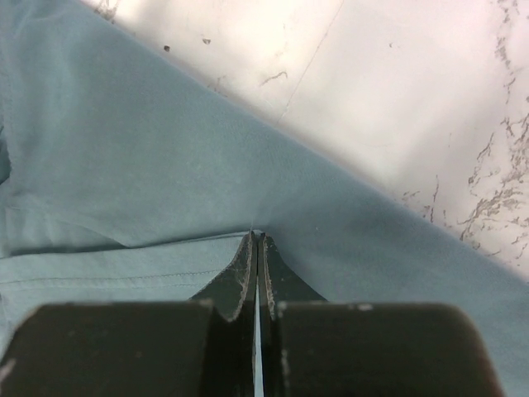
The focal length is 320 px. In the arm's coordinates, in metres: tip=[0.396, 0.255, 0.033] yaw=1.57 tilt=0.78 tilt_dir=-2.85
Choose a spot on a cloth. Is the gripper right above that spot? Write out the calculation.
Cloth: pixel (133, 165)
Going straight down, the gripper lands at: (265, 237)
Error right in the image ≈ -0.074 m
Error up in the image ≈ 0.036 m
Image right, in the arm's axes = (cos(yaw), sin(yaw)) = (cos(1.57), sin(1.57)) = (0.001, 1.000)
Image up, in the arm's axes = (-sin(yaw), cos(yaw)) = (-1.000, 0.001)
Move = error right * image right + error up * image up = -0.074 * (0.001, 1.000) + 0.036 * (-1.000, 0.001) = (-0.036, -0.074) m
Goal = tip + move = (0.396, 0.255) + (-0.036, -0.074) = (0.360, 0.181) m
Distance to move = sqrt((-0.036)^2 + (-0.074)^2) = 0.082 m
Lined up (within 0.02 m)? 0.082 >= 0.02, so no
